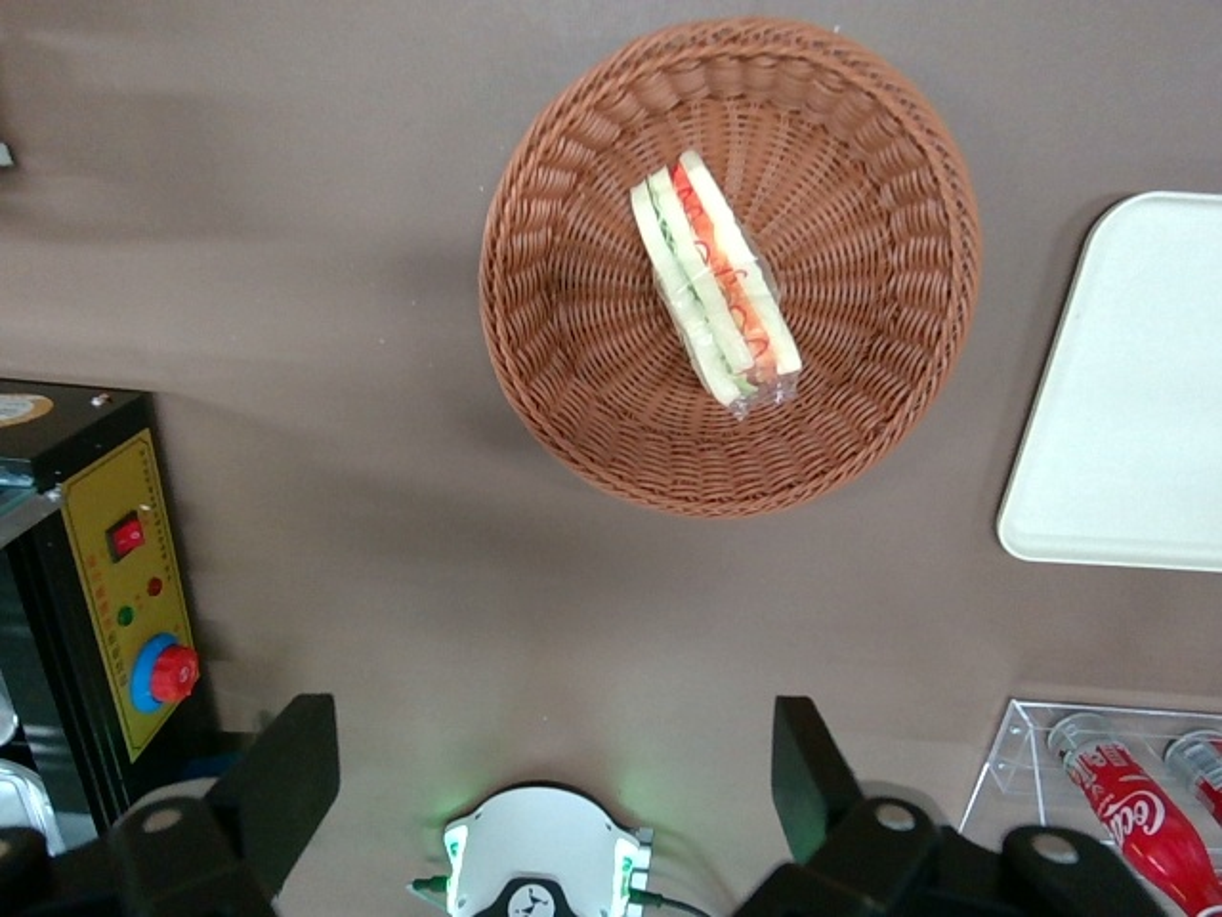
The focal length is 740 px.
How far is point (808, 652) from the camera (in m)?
0.618
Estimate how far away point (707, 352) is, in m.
0.389
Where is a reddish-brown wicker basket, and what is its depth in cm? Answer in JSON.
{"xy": [837, 167], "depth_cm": 44.2}
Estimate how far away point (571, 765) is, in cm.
68.2
